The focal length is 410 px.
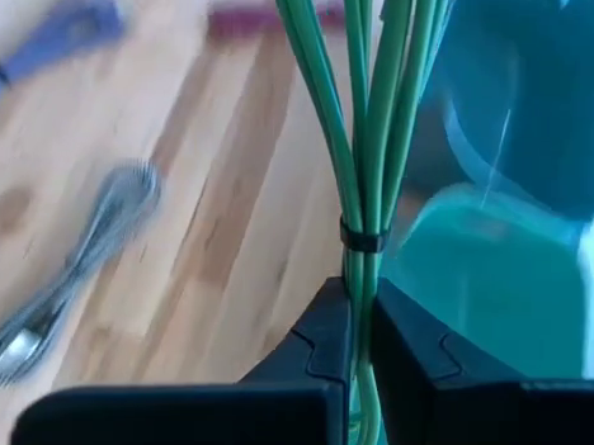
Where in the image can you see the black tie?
(357, 236)

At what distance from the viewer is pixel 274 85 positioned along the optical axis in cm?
37.3

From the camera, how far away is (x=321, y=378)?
5.9 cm

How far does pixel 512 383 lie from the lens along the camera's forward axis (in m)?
0.038

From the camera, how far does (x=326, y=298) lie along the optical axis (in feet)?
0.295

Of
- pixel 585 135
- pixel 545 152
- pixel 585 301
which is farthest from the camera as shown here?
pixel 545 152

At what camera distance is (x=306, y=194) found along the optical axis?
1.222 ft

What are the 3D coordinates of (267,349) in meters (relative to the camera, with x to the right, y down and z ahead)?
(-0.024, 0.105, 0.342)

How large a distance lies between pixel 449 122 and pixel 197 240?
0.690 ft

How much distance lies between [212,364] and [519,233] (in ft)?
0.887

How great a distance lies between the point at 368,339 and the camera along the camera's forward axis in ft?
0.307

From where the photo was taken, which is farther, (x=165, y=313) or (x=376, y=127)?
(x=165, y=313)

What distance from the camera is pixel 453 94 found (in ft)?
1.485

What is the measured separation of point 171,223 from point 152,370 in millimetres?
109

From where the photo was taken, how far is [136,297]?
30.9 centimetres

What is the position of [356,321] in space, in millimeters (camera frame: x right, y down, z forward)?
(13, 22, 92)

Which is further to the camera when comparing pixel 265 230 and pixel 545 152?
pixel 545 152

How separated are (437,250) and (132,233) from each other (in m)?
0.272
